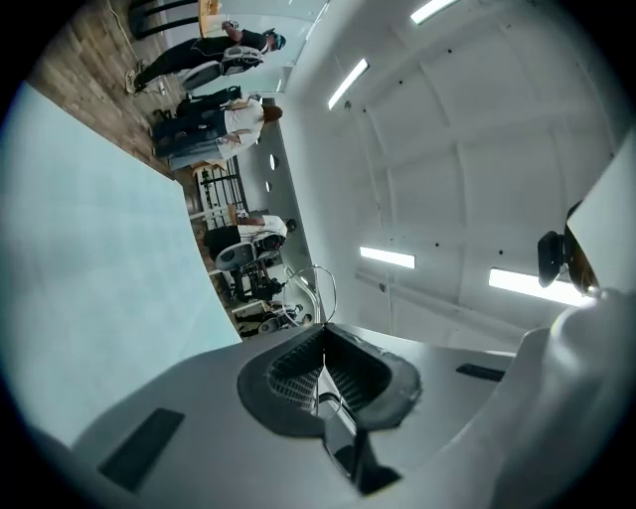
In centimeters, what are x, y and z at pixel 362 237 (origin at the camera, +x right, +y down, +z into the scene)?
(117.8, -41.7, 424.8)

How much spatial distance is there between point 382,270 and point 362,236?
1.156 metres

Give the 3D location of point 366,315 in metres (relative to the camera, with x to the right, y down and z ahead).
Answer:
(1.498, 2.168, 4.700)

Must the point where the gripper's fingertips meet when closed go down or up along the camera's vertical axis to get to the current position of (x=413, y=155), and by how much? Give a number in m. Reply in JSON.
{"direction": "up", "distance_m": 1.849}

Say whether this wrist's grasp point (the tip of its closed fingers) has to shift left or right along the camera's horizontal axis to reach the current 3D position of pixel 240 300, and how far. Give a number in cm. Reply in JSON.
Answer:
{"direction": "left", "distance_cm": 157.7}

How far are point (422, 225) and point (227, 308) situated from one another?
13.527 ft

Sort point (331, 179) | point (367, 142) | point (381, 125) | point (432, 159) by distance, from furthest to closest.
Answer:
point (331, 179)
point (367, 142)
point (381, 125)
point (432, 159)

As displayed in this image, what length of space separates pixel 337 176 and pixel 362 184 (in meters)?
0.812

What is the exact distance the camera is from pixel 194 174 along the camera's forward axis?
2.423 meters

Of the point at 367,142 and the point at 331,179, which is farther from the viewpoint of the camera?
the point at 331,179

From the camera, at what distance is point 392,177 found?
9.388ft

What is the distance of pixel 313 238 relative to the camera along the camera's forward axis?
13.091 feet

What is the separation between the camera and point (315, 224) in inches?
156.71

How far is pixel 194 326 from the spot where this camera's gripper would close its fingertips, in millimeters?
477

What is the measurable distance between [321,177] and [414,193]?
2.452 meters

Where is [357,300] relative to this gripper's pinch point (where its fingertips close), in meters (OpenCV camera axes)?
(1.175, 1.591, 4.659)

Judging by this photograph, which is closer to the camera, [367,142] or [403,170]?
[403,170]

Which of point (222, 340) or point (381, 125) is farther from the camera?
point (381, 125)

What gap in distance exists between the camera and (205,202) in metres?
2.832

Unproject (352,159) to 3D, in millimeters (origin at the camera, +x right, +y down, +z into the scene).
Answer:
(839, -2525, 3689)

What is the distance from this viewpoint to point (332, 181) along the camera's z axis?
4014mm

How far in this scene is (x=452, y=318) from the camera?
2166mm

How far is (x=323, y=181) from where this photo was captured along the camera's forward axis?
12.881 feet

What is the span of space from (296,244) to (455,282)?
6.046 metres

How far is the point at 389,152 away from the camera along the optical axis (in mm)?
2686

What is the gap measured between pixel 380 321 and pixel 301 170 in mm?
4872

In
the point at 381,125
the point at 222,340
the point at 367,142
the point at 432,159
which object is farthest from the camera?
the point at 367,142
